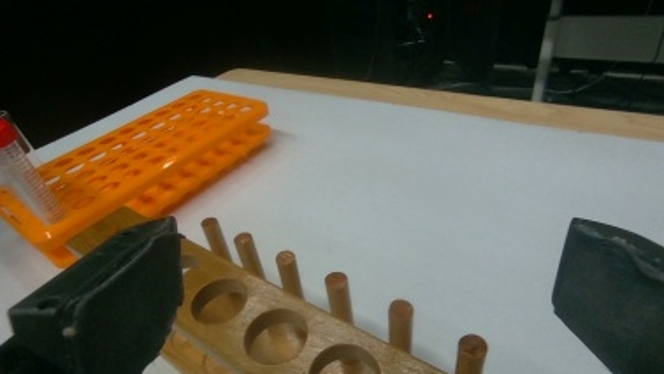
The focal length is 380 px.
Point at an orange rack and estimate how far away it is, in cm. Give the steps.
Location: (141, 169)
Edge pixels: (20, 232), (265, 110)
Size in the image = √((265 - 20)² + (232 - 110)²) = 274 px
Physical size ≈ 23.3 cm
Depth = focal length · physical size / size in the image = 380 · 23.3 / 274 = 32.3 cm
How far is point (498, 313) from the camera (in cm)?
22.5
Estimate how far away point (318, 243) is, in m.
0.29
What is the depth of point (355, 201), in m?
0.33
